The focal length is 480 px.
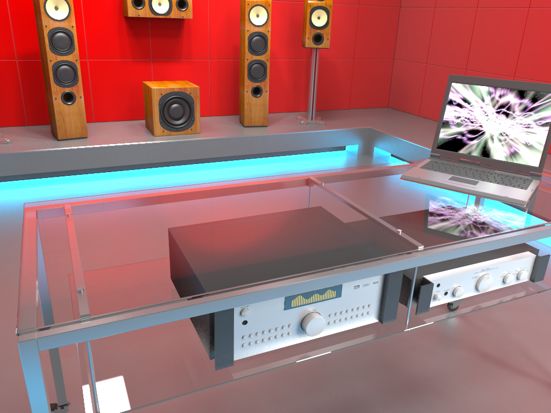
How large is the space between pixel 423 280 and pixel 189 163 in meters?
2.93

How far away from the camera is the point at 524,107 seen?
1446 millimetres

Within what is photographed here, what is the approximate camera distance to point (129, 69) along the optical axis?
3929 millimetres

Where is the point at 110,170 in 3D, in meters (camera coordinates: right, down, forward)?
(-1.24, -0.27, 3.57)

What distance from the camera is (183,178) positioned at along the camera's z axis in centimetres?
348

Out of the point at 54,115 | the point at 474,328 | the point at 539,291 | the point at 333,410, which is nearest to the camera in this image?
the point at 539,291

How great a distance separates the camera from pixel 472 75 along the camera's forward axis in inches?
161

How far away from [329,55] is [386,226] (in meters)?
3.87

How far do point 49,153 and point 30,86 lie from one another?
2.82 ft

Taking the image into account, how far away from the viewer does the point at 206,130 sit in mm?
3848

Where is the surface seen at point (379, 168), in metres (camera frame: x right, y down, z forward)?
(0.33, -0.12, 1.53)

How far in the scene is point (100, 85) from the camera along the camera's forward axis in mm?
3878

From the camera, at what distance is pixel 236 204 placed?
1.20 m

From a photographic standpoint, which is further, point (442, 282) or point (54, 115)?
point (54, 115)

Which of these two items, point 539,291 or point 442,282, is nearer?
point 442,282

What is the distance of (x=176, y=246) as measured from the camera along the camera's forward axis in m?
0.97

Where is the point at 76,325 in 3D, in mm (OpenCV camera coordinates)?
(-309, 185, 742)

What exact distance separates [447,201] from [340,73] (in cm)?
375

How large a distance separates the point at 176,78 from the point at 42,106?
1089 millimetres

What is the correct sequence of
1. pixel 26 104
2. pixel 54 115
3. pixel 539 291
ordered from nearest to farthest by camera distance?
pixel 539 291 < pixel 54 115 < pixel 26 104

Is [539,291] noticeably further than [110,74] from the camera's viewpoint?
No

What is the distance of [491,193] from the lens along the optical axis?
1285 mm

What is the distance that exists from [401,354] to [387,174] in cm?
70
